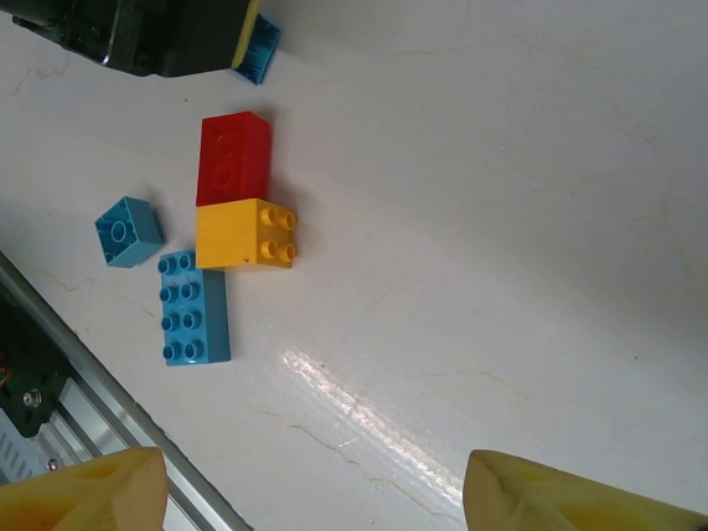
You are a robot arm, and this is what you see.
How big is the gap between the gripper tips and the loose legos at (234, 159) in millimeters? 193
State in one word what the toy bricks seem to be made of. Plastic
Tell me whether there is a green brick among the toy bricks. No, there isn't.
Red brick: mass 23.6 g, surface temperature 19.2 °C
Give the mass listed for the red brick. 23.6 g
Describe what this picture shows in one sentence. Several red, yellow and blue toy building bricks lie on a pale, marked surface, with yellowish gripper fingers at the bottom edge and parts of dark and metallic equipment at the left and top.
